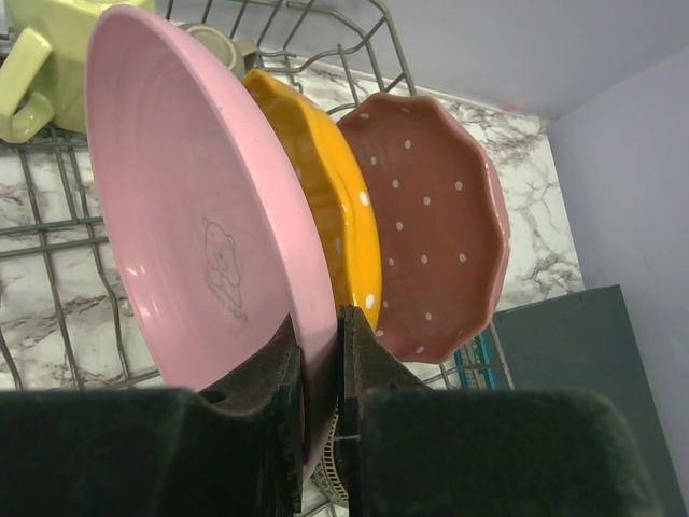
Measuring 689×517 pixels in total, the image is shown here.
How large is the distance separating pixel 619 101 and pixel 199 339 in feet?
2.155

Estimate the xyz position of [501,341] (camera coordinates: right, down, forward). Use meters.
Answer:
(0.157, 0.082, 0.430)

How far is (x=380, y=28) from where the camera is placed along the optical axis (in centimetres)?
42.0

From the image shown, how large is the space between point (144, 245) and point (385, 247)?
0.175 metres

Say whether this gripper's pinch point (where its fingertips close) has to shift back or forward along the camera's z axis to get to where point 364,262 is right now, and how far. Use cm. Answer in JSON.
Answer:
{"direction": "forward", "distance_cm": 3.8}

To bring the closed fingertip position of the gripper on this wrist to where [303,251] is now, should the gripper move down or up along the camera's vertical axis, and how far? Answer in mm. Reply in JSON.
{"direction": "up", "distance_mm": 22}

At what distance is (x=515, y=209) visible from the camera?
0.567m

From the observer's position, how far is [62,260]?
0.944 ft

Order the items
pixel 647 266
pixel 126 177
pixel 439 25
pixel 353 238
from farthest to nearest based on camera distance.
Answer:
pixel 647 266
pixel 439 25
pixel 126 177
pixel 353 238

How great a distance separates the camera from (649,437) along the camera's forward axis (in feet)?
1.736

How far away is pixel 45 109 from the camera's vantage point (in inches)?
10.71

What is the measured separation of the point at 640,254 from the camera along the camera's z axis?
582 mm

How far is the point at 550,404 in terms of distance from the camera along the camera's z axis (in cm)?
3.3

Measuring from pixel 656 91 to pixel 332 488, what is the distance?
63.3cm

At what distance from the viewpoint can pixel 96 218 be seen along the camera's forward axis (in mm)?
298

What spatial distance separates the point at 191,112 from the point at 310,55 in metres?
0.309

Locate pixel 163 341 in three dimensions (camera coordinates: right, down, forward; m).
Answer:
(-0.106, 0.046, 0.242)

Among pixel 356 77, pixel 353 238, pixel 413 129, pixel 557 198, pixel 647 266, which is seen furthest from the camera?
pixel 557 198

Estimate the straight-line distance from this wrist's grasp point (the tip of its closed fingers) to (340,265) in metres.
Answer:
0.041

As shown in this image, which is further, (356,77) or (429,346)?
(356,77)

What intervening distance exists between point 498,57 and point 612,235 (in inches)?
12.26

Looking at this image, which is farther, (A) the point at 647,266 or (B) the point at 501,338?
(A) the point at 647,266

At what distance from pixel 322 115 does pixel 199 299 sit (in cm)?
11.3

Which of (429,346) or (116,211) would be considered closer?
(116,211)

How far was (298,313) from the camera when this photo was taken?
0.340 ft

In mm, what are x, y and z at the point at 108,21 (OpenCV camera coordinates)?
(-85, -85, 148)

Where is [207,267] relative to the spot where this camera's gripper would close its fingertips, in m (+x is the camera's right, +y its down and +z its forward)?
(-0.063, -0.016, 0.057)
